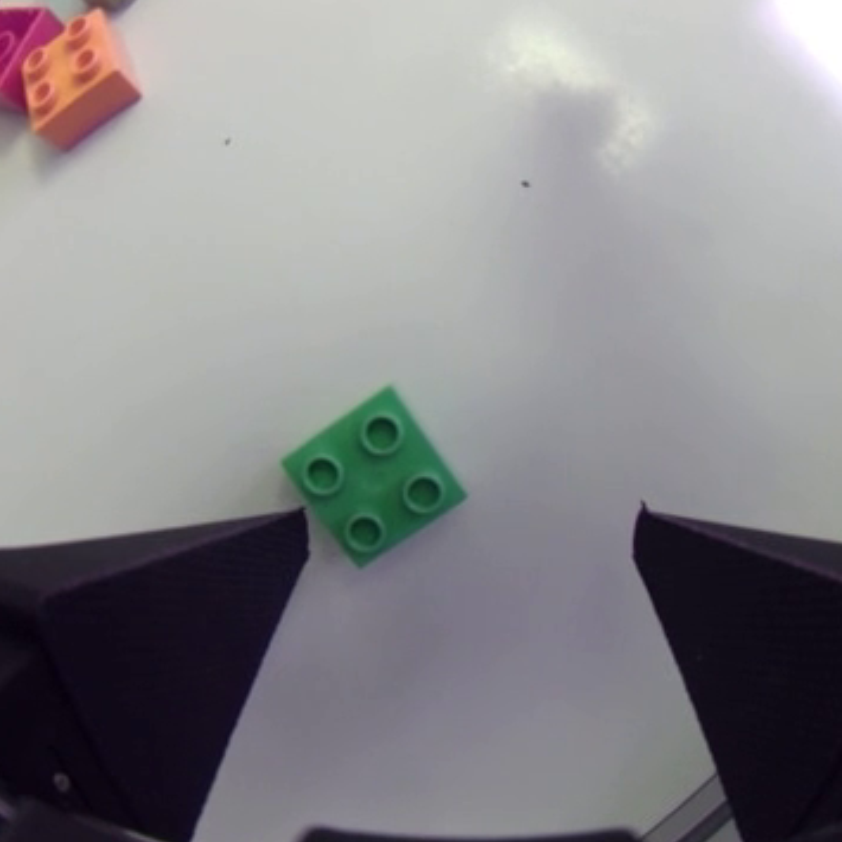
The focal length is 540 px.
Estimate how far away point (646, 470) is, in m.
0.145
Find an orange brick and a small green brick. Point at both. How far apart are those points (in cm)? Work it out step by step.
Orange brick: pixel (77, 69), depth ≈ 10.1 cm
Small green brick: pixel (373, 475), depth ≈ 11.8 cm
Gap in the image plane ≈ 13.8 cm
Depth gap = 11.8 - 10.1 = 1.7 cm
Straight-line distance = √(gap in the image plane² + depth gap²) = √(13.8² + 1.7²) = 13.9 cm
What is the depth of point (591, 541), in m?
0.144
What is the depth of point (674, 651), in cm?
9.2
